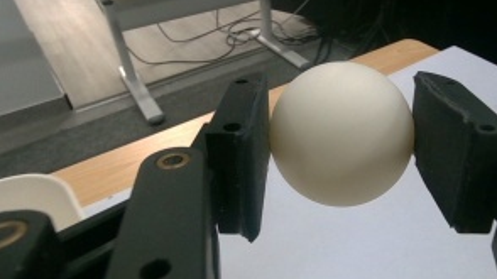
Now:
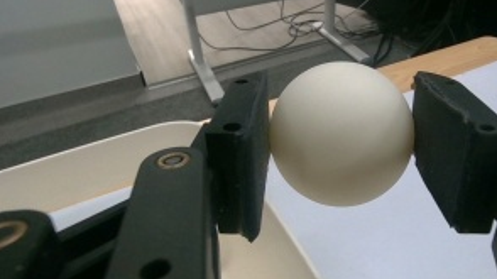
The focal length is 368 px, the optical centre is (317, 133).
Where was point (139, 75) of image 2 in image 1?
[64, 98]
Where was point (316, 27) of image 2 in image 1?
[254, 35]
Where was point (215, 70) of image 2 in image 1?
[149, 86]
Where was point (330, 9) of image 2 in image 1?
[266, 16]
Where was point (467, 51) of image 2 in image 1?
[388, 55]
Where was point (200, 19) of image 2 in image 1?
[129, 34]
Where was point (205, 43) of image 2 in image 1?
[137, 58]
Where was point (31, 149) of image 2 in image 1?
out of view
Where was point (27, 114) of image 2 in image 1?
out of view
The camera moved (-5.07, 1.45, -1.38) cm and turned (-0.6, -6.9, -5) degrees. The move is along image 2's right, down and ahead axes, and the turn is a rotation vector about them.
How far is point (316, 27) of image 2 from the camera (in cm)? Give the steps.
Same point in image 1: (254, 35)
Lens distortion: small
Without the rotation = (254, 35) rotated by (0.6, 6.9, 5) degrees = (308, 29)
Disparity in x = 308 − 316 = -8 px, too small to triangulate
Depth by eye ≈ 234.5 cm
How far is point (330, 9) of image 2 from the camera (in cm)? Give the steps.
Same point in image 1: (266, 16)
Lens distortion: small
Without the rotation = (266, 16) rotated by (0.6, 6.9, 5) degrees = (321, 11)
Disparity in x = 321 − 330 = -9 px, too small to triangulate
Depth by eye ≈ 214.3 cm
